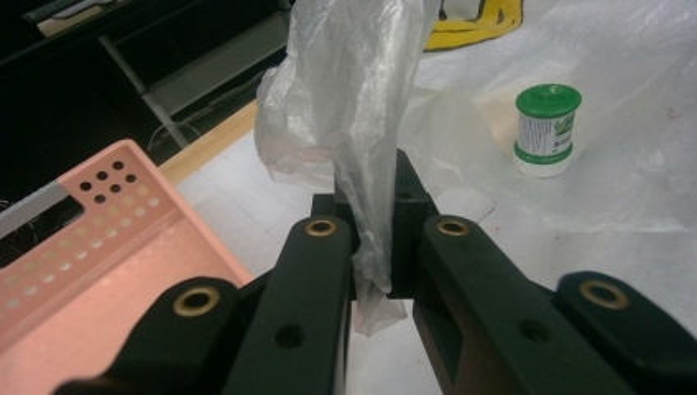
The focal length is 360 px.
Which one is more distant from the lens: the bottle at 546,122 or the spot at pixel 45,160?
the spot at pixel 45,160

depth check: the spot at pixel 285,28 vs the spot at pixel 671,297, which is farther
the spot at pixel 285,28

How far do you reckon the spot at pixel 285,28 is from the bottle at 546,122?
177.5 cm

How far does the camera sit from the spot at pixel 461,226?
8.2 cm

